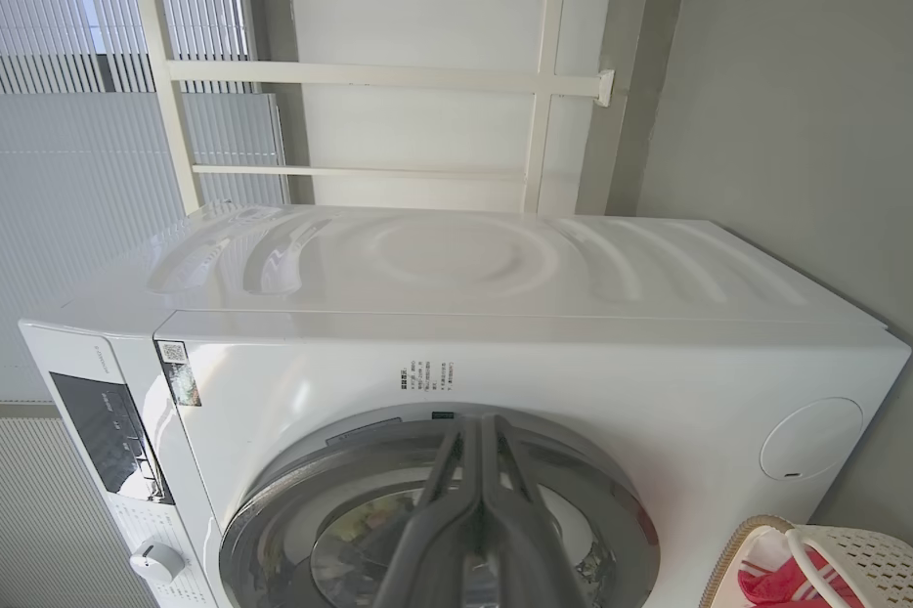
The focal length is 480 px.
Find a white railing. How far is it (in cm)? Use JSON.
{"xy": [542, 84], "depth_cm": 97.0}
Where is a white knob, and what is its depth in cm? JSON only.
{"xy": [155, 560], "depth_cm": 51.2}
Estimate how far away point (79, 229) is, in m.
1.122
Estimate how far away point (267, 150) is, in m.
1.055
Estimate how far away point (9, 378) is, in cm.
131.4
